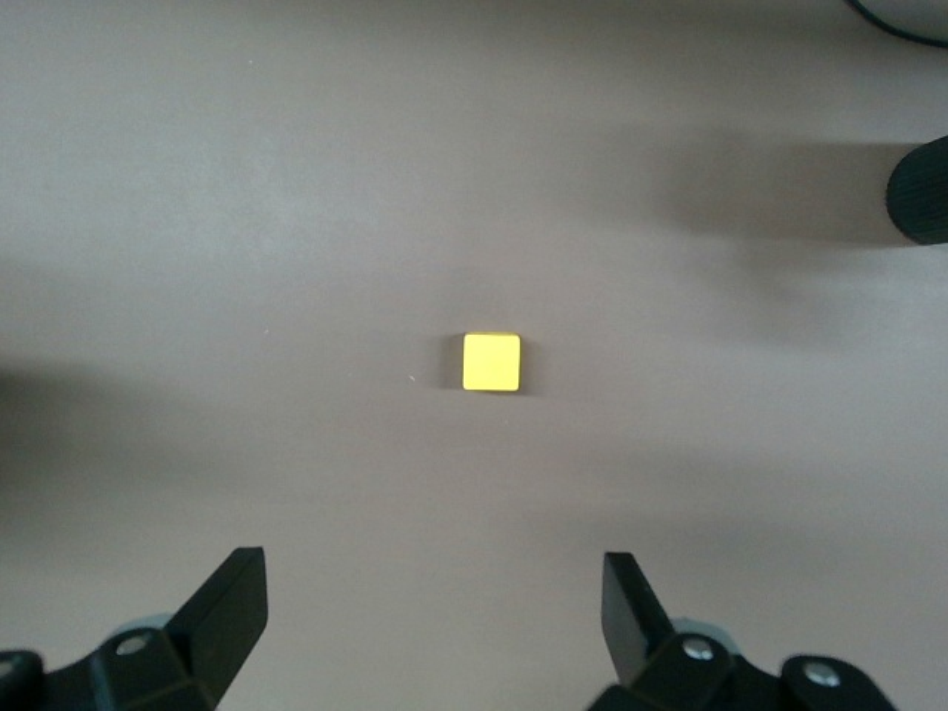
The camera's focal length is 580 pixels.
> what's the forward distance to the block at pixel (x=492, y=354) from the fingertips along the tool axis
35.3 centimetres
> I'm the arm. In my wrist camera, how far is the block at pixel (x=492, y=354) above or below where I'm pointing?
2.2 centimetres up
> Tell me the sideways offset of the block at pixel (x=492, y=354) relative to the end effector.
2.7 centimetres right
